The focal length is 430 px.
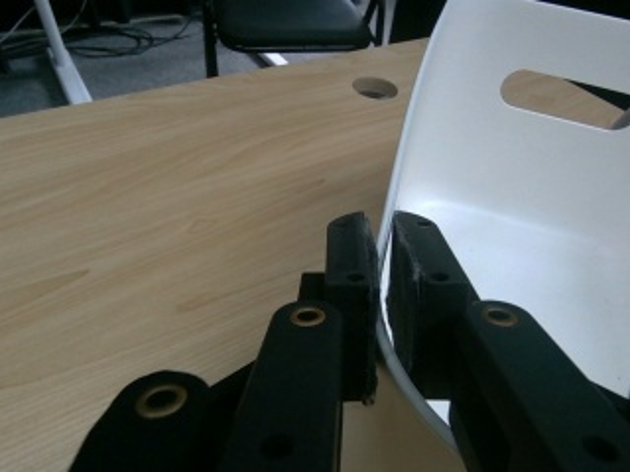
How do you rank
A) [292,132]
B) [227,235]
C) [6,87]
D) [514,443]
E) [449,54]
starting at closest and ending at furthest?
[514,443]
[449,54]
[227,235]
[292,132]
[6,87]

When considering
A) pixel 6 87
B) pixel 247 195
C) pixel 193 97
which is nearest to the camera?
pixel 247 195

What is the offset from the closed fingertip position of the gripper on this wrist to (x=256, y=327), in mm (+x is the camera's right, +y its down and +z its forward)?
(-49, 44, 132)

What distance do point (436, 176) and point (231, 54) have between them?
1.668m

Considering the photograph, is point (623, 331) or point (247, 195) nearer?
point (623, 331)

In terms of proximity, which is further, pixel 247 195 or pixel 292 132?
pixel 292 132

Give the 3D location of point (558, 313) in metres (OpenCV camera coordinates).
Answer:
(0.147, 0.047, 0.249)

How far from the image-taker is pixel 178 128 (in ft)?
1.232

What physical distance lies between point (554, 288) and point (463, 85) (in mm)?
138

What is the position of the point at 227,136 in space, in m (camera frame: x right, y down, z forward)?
(-0.075, -0.085, 0.372)

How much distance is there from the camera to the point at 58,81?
156.4cm

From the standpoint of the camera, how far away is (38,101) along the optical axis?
1.474m

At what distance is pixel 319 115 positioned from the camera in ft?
1.345

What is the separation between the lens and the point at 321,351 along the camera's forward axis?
0.063m

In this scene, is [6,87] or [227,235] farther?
[6,87]

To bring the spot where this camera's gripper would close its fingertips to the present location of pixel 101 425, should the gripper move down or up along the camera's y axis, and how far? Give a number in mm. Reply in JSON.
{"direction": "down", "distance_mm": 16}

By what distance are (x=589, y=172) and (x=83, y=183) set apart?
348 mm

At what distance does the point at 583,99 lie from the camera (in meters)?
0.484

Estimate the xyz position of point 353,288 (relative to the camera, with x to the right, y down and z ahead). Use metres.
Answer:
(0.007, 0.009, 0.077)

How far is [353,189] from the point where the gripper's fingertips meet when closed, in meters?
0.228

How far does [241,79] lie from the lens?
0.446m

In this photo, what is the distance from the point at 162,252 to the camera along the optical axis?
0.278 m

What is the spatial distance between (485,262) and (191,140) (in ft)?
0.829

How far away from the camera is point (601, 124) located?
1.461ft

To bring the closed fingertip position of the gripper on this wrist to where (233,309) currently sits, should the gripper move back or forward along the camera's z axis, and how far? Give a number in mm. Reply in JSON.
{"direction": "forward", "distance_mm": 139}

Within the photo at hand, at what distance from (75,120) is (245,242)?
20.4 centimetres

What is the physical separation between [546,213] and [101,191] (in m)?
0.314
